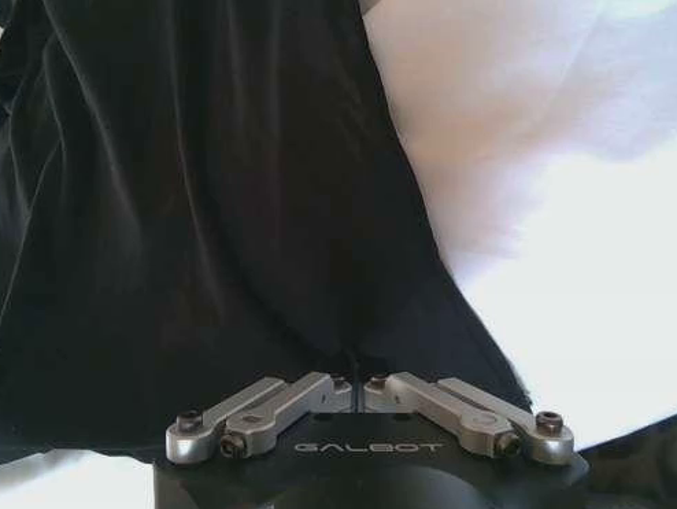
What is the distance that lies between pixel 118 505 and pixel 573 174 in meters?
0.286

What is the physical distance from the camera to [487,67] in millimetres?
193

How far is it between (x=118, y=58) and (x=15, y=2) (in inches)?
10.96

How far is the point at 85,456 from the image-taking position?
30.9cm

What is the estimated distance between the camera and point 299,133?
0.764ft

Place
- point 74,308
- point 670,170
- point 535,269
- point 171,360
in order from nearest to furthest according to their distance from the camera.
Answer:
point 670,170
point 535,269
point 171,360
point 74,308

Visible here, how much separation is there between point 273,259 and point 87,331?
13.5 cm

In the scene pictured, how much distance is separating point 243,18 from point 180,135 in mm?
70

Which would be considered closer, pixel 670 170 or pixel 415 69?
pixel 670 170

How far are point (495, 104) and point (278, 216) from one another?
10.1 centimetres

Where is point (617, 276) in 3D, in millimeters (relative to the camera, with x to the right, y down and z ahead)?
(95, 7, 185)

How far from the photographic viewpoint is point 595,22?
0.176 metres

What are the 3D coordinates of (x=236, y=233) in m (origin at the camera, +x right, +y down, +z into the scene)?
(-0.048, -0.010, 0.252)

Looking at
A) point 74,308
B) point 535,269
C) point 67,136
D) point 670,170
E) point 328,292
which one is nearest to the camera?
point 670,170

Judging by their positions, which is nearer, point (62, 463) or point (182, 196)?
point (182, 196)

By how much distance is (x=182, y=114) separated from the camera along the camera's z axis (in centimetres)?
29.3

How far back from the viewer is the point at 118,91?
34.6cm

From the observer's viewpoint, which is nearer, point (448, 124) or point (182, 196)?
point (448, 124)

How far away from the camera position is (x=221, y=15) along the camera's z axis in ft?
0.996

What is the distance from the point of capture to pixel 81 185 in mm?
342

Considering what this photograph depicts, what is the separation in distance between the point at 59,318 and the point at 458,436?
0.862ft

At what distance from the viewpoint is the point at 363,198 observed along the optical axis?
21.4 cm

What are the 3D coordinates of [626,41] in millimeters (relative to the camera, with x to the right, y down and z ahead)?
(93, -69, 172)
